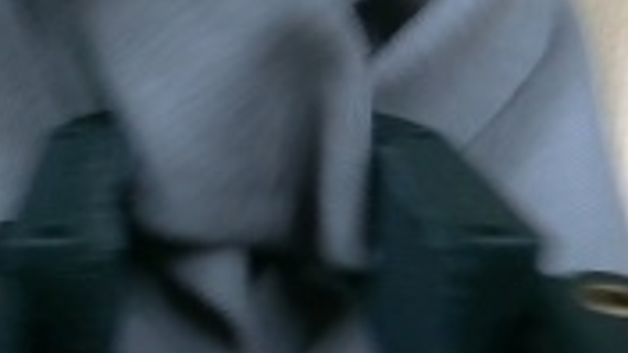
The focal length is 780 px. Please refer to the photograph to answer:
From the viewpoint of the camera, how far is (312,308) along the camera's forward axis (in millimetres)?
105

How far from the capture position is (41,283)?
7.4 centimetres

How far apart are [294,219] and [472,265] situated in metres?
0.030

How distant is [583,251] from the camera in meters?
0.119

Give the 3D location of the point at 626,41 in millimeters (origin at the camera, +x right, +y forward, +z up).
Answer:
(59, 161, 26)

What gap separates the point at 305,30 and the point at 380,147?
1.8cm

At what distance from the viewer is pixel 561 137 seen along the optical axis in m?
0.128

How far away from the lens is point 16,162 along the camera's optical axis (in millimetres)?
105

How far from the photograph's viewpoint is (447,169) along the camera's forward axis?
0.306 feet

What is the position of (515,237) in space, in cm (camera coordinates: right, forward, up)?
(1.9, 8.0, -0.6)

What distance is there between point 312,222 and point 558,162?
0.144 feet

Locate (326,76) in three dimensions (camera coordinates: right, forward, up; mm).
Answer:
(1, 103, 13)

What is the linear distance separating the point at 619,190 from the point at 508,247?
0.057 meters

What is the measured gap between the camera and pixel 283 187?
0.335 ft

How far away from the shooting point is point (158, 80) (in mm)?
101

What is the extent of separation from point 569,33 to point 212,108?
7.2cm

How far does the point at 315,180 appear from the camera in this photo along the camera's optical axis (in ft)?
0.339
